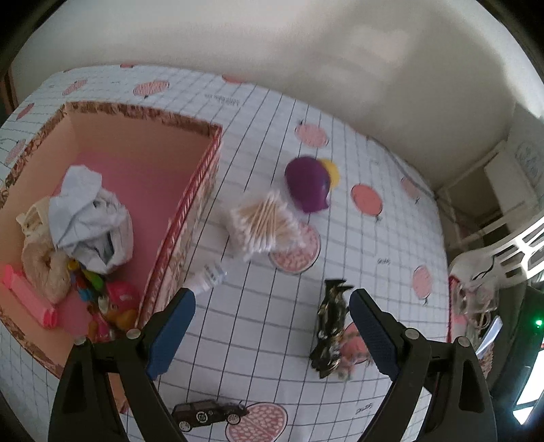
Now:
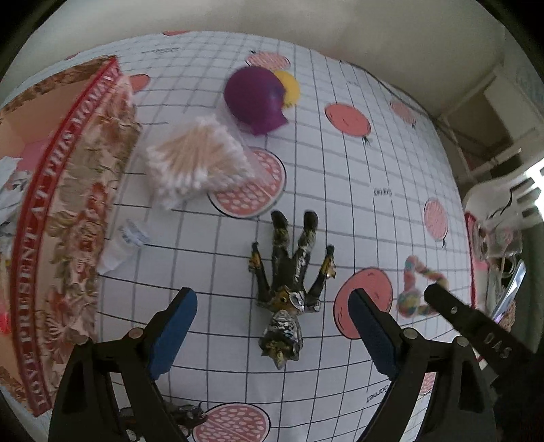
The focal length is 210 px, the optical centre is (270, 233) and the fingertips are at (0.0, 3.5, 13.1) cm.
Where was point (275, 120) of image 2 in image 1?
[322, 205]
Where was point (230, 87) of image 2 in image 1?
[291, 171]
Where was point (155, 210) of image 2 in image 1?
[236, 260]
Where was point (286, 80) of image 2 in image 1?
[331, 170]
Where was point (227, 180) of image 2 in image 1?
[286, 246]
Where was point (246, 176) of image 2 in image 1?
[298, 245]
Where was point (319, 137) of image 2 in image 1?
[345, 215]
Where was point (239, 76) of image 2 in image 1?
[301, 165]
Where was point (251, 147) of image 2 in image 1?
[300, 221]
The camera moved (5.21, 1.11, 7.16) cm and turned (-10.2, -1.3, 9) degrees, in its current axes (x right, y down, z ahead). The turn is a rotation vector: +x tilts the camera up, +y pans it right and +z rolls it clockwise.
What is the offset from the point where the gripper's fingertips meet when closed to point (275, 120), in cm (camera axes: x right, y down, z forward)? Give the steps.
Same point in image 1: (322, 205)
Lens distortion: significant, but it mostly cancels in the depth
Corrected for the turn = (322, 205) rotated by (10.2, 1.3, -9) degrees = (321, 157)
Disparity in x = 321 - 275 = 46 px
Pixels from centre = 321 - 270 = 51 px
Depth = (focal length * move right - pixels from centre * move ahead) / disparity = (210 * 5.21 - 51 * 7.16) / 46 = (1094.1 - 365.16) / 46 = 728.94 / 46 = 15.8 cm
Right of the camera ~ 0.4 cm
Down from the camera ~ -9.5 cm
Offset = (right, down, depth) - fingertips = (0.4, -9.5, 15.8) - (0.0, 3.5, 13.1) = (0.4, -13.0, 2.7) cm
Between the fingers? no
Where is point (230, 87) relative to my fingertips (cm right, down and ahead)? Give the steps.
Same point in image 1: (291, 171)
Lens distortion: too large to triangulate
Estimated depth ~ 14.9 cm
Right of the camera ~ -3.6 cm
Down from the camera ~ -12.8 cm
Offset = (right, down, depth) - fingertips = (-3.6, -12.8, 14.9) - (0.0, 3.5, 13.1) = (-3.6, -16.3, 1.8) cm
Between the fingers? no
